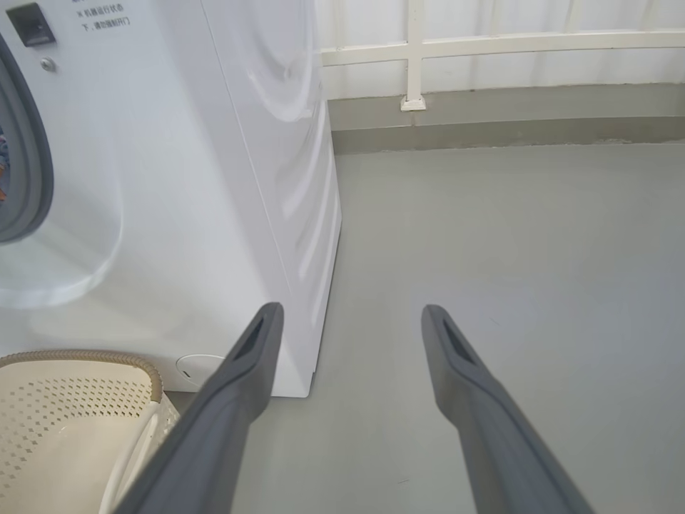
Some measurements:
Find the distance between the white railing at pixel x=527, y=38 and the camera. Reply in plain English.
Roughly 85.9 cm.

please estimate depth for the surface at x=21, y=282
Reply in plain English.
36.6 cm, roughly.

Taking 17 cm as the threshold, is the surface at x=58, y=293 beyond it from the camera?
Yes.

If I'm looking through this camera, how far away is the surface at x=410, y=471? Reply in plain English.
Somewhere near 39.9 cm.

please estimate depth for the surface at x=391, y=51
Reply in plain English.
Depth: 88.1 cm.

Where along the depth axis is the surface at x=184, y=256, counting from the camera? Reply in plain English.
The surface at x=184, y=256 sits about 29.2 cm away.

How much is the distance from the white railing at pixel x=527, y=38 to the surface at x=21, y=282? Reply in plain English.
It comes to 111.8 cm.

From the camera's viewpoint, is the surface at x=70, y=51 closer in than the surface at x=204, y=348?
Yes.

